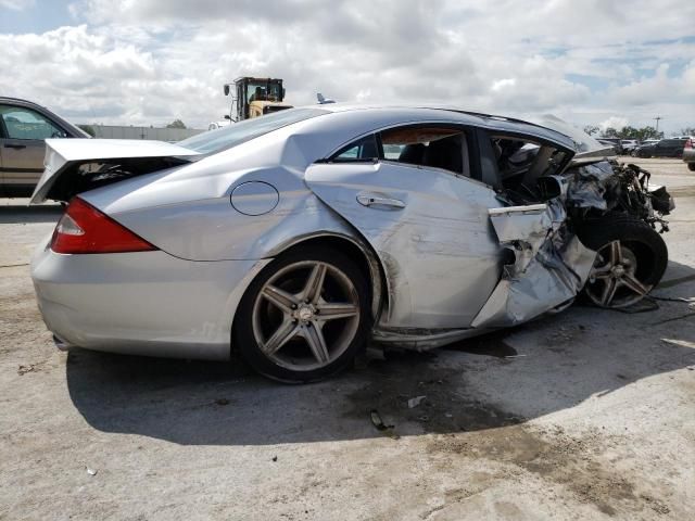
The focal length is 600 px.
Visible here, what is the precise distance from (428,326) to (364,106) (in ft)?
4.33

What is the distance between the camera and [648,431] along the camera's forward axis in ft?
9.24

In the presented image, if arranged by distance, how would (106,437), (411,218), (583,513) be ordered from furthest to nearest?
(411,218) → (106,437) → (583,513)

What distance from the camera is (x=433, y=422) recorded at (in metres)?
2.85

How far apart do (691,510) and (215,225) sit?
7.36ft

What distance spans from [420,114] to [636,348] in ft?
6.71

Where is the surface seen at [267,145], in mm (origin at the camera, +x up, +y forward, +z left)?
(583, 3078, 406)

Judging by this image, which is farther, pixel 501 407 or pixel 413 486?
pixel 501 407

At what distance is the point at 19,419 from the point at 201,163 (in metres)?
1.44

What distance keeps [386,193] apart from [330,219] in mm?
359

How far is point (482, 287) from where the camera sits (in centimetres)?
361

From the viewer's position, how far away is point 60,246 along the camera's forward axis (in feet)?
9.11

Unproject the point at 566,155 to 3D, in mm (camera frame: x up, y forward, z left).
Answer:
(743, 4289, -1552)

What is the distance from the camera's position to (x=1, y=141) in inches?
351

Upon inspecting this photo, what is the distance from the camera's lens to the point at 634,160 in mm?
34000

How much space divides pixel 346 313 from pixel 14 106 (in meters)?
7.86

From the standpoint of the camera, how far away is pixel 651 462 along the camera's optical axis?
255 centimetres

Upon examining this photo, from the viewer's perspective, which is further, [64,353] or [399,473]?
[64,353]

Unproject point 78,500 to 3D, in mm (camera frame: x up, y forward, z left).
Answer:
(-868, 2184, 970)

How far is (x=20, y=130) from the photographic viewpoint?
9039mm

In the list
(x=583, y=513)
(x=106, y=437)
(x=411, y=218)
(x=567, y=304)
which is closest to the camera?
(x=583, y=513)

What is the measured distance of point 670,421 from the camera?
9.55 ft

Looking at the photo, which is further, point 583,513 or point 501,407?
point 501,407
